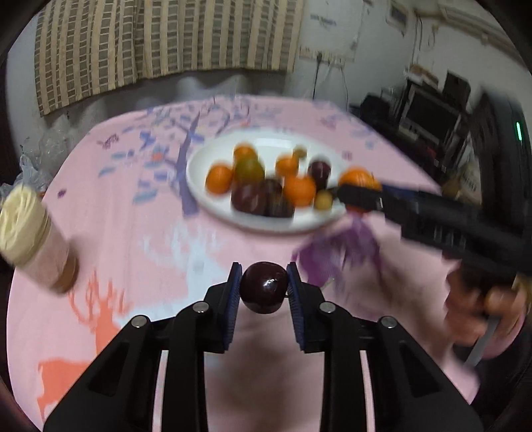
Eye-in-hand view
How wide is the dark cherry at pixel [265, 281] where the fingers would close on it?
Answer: From the image, the width of the dark cherry at pixel [265, 281] is estimated at 25 millimetres.
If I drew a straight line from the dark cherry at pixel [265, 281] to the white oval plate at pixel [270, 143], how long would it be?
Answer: A straight line from the dark cherry at pixel [265, 281] to the white oval plate at pixel [270, 143] would be 334 millimetres long.
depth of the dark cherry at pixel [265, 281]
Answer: The dark cherry at pixel [265, 281] sits 103 millimetres from the camera.
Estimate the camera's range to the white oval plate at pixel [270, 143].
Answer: The distance between the lens and the white oval plate at pixel [270, 143] is 383 millimetres.
